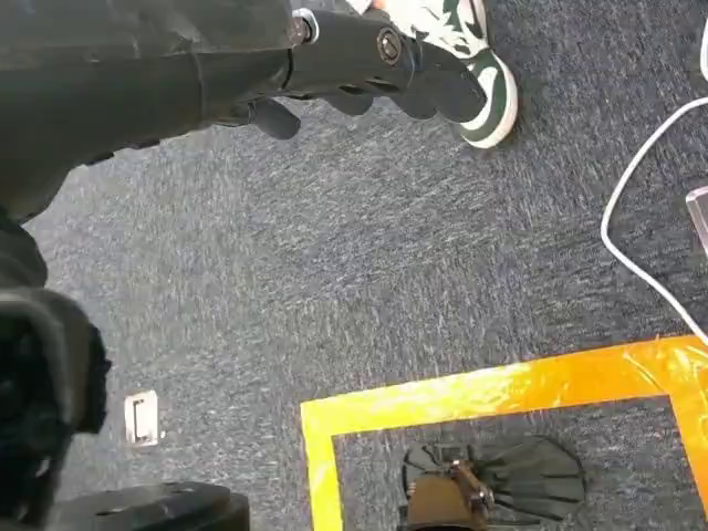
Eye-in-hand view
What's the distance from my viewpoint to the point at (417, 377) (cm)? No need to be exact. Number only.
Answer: 69
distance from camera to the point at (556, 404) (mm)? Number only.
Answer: 574
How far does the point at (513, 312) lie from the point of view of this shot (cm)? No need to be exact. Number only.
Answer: 62
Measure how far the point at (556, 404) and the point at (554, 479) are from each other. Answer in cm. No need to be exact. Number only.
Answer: 9
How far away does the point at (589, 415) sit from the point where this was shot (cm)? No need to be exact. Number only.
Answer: 55
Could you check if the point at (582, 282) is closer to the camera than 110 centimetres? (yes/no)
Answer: yes
